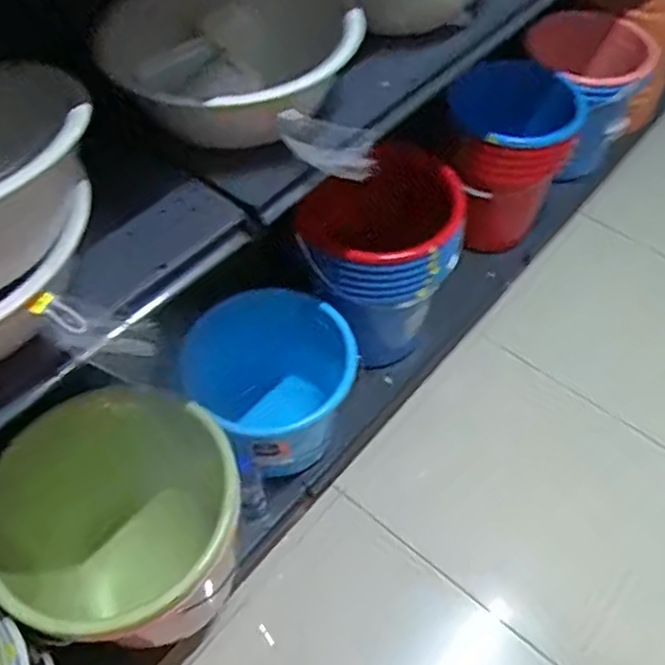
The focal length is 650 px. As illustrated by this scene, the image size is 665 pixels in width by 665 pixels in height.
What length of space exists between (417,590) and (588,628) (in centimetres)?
64.1

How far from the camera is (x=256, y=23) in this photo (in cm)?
102.0

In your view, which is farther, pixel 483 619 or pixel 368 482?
pixel 368 482

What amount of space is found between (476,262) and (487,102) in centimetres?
37.7

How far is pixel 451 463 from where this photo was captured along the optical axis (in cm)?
210.5

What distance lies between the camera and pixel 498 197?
153.5cm

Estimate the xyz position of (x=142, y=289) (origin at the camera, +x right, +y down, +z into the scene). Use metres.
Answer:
(-0.212, -0.048, 0.727)

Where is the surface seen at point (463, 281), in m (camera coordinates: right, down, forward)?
(0.328, -0.127, 1.635)

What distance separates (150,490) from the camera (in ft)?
4.553

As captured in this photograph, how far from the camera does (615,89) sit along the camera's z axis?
68.87 inches

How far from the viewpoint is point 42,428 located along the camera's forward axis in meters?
1.262

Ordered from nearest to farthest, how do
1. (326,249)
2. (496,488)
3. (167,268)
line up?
1. (167,268)
2. (326,249)
3. (496,488)

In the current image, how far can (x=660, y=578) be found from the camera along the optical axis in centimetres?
182.5

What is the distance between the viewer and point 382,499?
2.094 m

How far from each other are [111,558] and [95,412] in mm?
302

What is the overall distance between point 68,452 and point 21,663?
48.5cm

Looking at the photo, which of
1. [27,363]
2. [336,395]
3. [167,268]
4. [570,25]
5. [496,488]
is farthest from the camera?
[496,488]

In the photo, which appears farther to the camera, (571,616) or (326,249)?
(571,616)

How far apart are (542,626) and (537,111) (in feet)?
4.777

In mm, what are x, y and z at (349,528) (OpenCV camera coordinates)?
(41, 487, 1622)

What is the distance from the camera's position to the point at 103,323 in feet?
2.193

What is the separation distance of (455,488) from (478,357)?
43.5 cm

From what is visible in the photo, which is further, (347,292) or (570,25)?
(570,25)
